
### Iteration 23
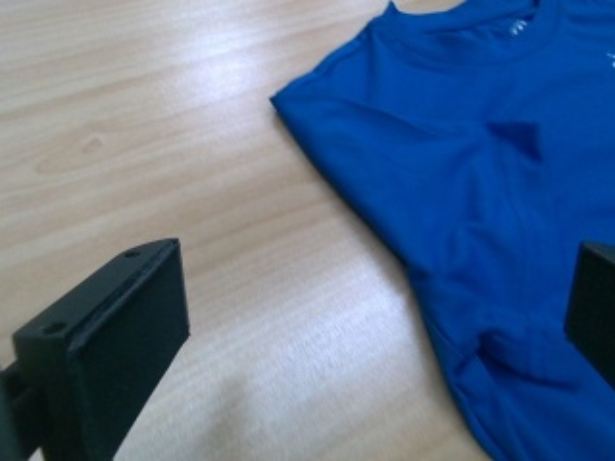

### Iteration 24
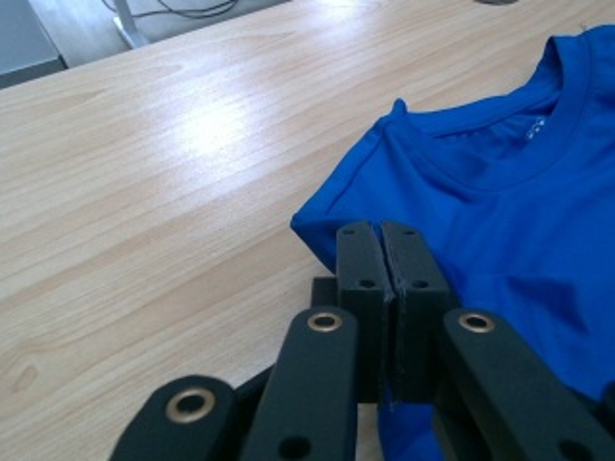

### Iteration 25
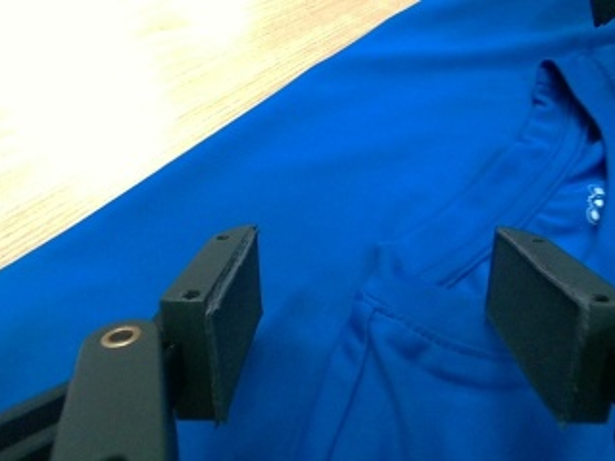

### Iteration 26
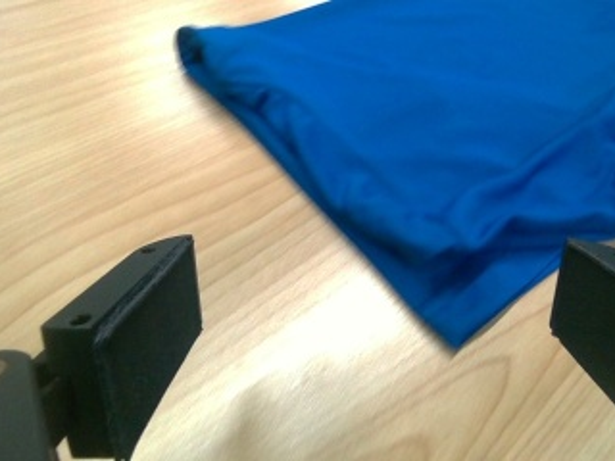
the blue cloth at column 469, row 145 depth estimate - 191 millimeters
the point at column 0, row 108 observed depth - 218 millimeters
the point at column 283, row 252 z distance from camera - 162 millimeters
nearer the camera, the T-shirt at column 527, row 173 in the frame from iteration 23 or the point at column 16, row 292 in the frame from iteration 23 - the point at column 16, row 292 in the frame from iteration 23
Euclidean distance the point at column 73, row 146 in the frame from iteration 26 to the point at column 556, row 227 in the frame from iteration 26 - 213 millimeters
